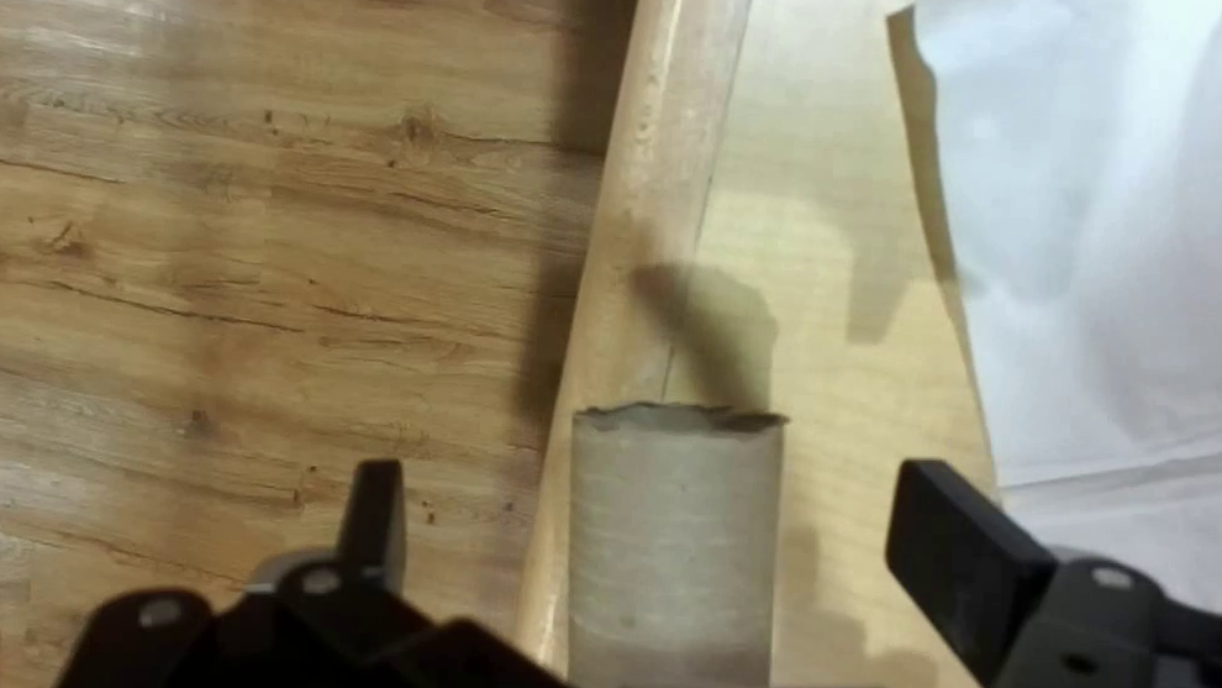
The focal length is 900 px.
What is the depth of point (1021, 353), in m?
0.193
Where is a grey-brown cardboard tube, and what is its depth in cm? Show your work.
Position in the image: (675, 542)
Edge pixels: (570, 546), (775, 556)
Span in the image = sqrt((775 - 570)^2 + (556 - 546)^2) = 205 px
True span ≈ 4.0 cm
Distance from the camera = focal length * true span / span in the image = 900 * 4.0 / 205 = 17.6 cm
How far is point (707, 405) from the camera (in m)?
0.207
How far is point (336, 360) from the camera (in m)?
1.048
